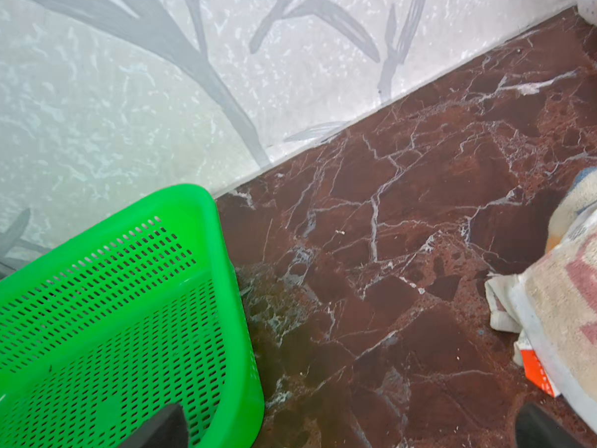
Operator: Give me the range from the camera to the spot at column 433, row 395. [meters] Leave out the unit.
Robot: 0.24
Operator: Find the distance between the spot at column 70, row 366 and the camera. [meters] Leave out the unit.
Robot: 0.42
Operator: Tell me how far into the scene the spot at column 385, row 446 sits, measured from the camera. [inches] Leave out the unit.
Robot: 9
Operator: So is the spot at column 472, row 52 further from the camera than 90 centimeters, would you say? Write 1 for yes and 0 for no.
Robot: 0
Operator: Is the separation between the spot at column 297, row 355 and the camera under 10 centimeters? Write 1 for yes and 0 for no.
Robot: 0
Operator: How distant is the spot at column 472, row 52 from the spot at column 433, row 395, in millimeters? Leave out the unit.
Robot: 460
